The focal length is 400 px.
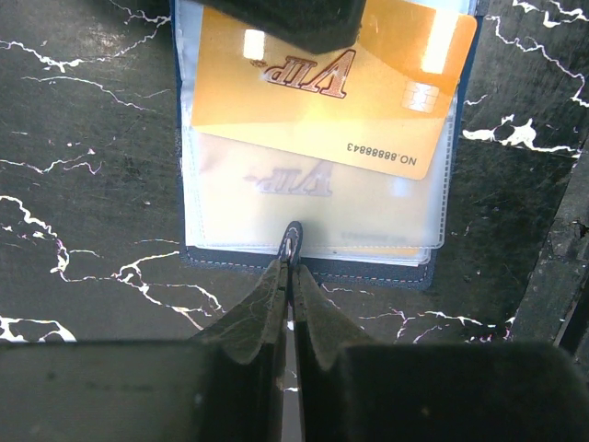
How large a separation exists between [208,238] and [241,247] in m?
0.014

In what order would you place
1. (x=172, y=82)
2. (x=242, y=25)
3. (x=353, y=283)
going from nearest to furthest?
1. (x=242, y=25)
2. (x=172, y=82)
3. (x=353, y=283)

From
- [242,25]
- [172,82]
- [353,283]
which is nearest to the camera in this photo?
[242,25]

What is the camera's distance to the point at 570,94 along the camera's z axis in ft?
0.460

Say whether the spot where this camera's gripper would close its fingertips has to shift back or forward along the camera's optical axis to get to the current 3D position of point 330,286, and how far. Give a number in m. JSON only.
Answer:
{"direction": "forward", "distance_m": 0.024}

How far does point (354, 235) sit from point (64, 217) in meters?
0.124

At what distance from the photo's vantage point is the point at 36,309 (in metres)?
0.188

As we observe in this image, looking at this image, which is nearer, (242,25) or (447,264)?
(242,25)

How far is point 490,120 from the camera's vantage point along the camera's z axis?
0.476 ft

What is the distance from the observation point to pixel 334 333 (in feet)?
0.267

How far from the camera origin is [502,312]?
0.172 metres

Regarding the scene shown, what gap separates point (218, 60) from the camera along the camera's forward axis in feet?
0.434

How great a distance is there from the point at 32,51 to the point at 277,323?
14.0 centimetres

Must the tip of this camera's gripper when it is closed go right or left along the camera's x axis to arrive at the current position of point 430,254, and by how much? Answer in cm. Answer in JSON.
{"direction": "right", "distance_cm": 5.7}

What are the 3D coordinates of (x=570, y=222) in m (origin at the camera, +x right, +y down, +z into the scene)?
(0.118, 0.001, 0.168)

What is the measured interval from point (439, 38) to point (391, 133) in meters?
0.032

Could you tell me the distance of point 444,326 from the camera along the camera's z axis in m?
0.176

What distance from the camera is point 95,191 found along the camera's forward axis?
0.165 m

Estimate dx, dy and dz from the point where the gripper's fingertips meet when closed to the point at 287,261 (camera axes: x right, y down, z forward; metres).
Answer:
(0.000, -0.004, 0.001)

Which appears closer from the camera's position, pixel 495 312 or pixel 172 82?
pixel 172 82

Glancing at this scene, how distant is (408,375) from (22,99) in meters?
0.178

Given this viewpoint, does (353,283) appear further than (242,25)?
Yes

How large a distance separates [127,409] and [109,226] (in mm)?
156

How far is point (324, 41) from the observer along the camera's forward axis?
0.329 ft

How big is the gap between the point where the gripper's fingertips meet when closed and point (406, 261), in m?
0.049

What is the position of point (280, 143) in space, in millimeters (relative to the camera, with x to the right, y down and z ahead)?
(-5, -28, 142)

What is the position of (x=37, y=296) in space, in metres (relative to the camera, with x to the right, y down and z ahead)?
(-0.121, 0.035, 0.186)
